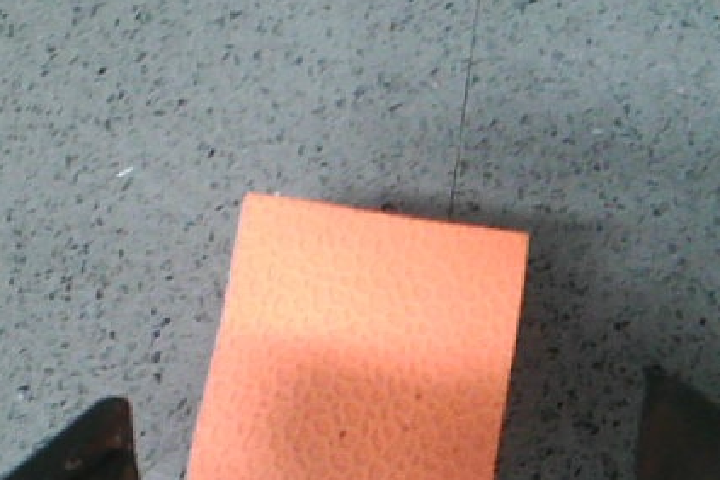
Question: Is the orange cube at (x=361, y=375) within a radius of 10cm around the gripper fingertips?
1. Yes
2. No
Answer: 1.

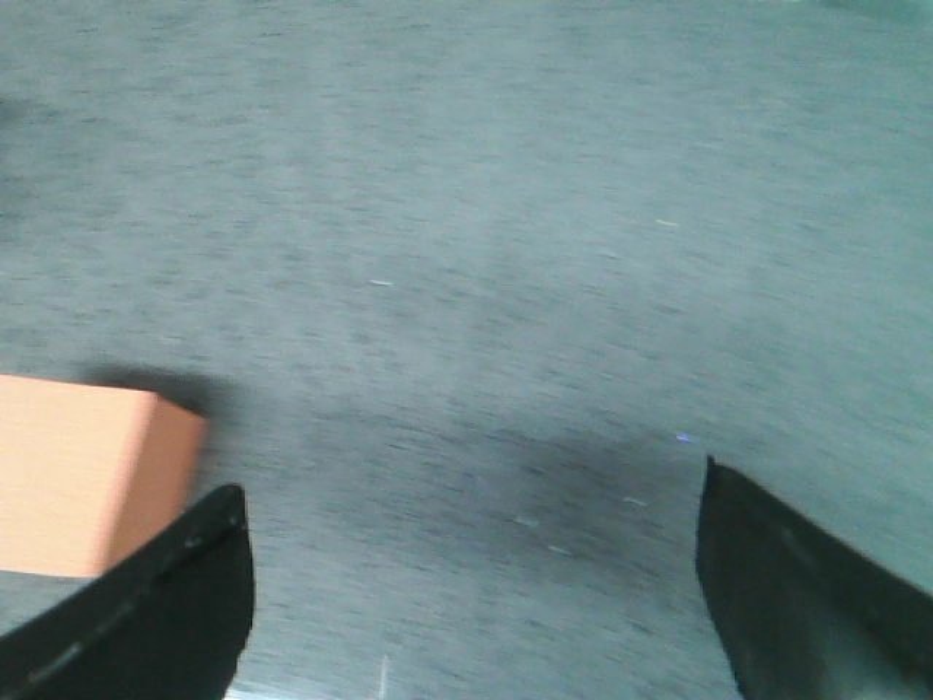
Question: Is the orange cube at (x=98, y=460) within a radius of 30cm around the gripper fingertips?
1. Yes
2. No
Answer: 1.

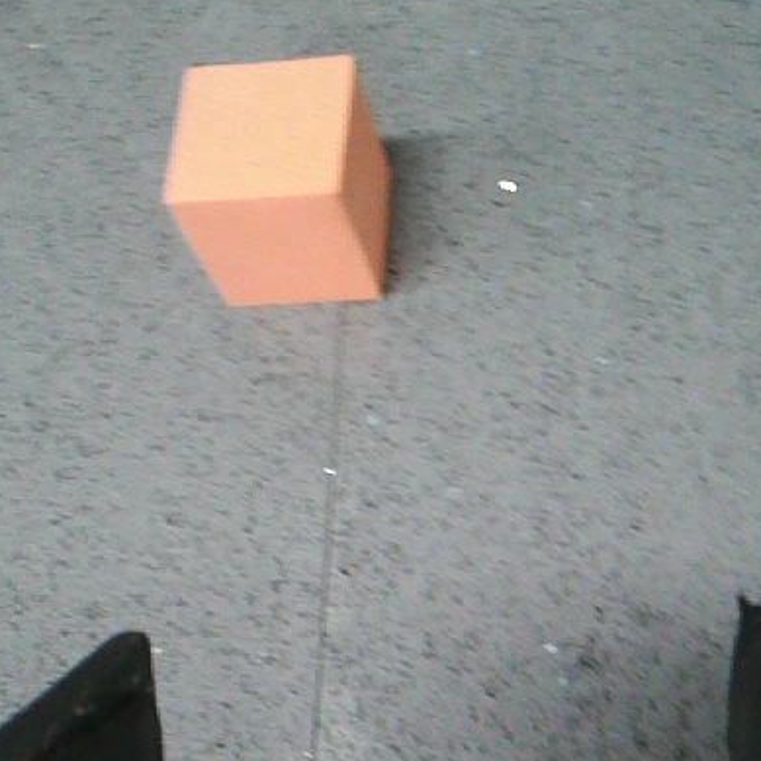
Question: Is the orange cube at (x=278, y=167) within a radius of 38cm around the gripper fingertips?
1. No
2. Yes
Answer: 2.

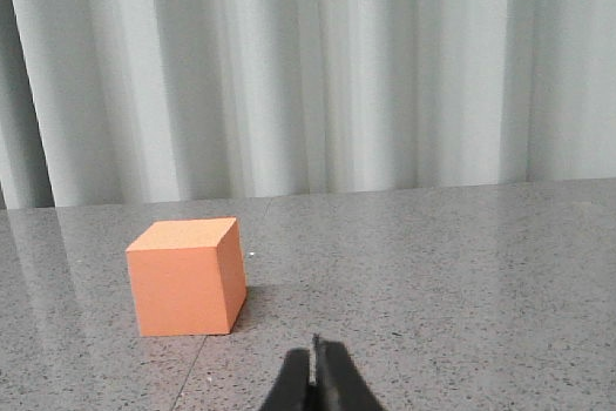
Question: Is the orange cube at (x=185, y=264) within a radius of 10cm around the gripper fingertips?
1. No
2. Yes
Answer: 1.

